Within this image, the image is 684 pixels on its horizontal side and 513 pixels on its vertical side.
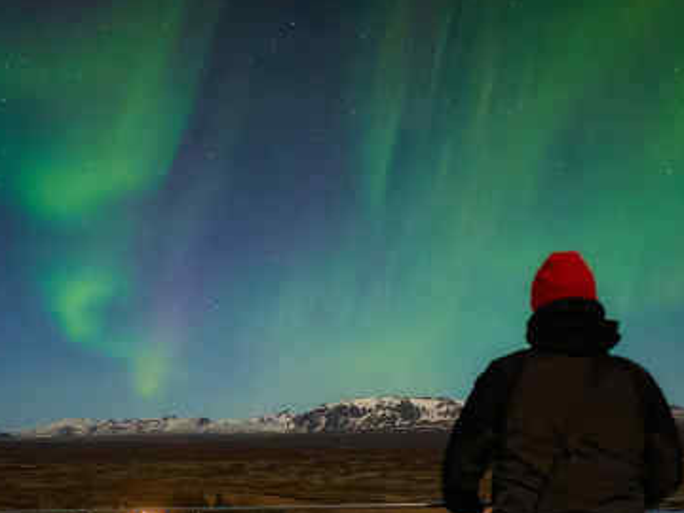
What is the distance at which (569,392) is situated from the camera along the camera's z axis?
214 cm

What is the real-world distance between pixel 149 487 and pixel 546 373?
239 feet

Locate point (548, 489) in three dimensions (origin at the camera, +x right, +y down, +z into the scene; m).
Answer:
(0.59, 0.67, 2.14)

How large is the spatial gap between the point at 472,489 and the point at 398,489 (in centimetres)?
6639

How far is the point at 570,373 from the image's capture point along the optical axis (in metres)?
2.17

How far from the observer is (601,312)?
2236 millimetres

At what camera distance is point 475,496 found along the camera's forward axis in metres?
2.35

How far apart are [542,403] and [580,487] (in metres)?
0.25

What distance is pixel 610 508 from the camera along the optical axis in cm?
212

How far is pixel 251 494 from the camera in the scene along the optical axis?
6212cm

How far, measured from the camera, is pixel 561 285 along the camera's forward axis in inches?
88.8

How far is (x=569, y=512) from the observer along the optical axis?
2.11 metres

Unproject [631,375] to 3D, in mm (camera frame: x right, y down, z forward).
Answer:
(882, 370, 2258)

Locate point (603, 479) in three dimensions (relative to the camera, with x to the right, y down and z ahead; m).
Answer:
(0.74, 0.64, 2.12)

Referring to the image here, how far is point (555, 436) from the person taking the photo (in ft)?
6.98
